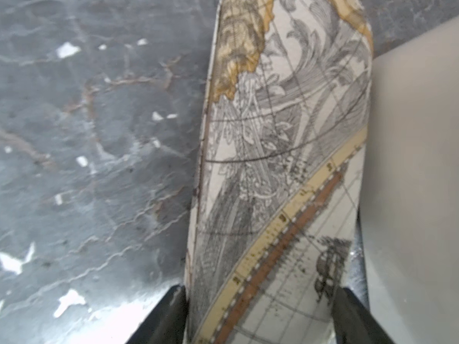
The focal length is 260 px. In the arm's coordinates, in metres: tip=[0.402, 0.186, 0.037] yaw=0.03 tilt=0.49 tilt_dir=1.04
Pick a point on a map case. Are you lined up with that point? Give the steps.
Map case: pixel (283, 143)
Going straight down, the gripper lands at: (265, 298)
Gap right in the picture ~ 0.003 m
Gap up in the picture ~ 0.054 m
Picture right, in the arm's axes = (cos(yaw), sin(yaw)) = (cos(0.03), sin(0.03)) = (1.000, 0.030)
Picture up, in the arm's axes = (-sin(yaw), cos(yaw)) = (-0.030, 1.000)
Move = gap right * picture right + gap up * picture up = 0.003 * (1.000, 0.030) + 0.054 * (-0.030, 1.000) = (0.001, 0.054) m
Goal = tip + move = (0.402, 0.186) + (0.001, 0.054) = (0.403, 0.240) m
Distance to move = sqrt(0.001**2 + 0.054**2) = 0.054 m
Lined up (within 0.02 m)? 0.054 >= 0.02, so no
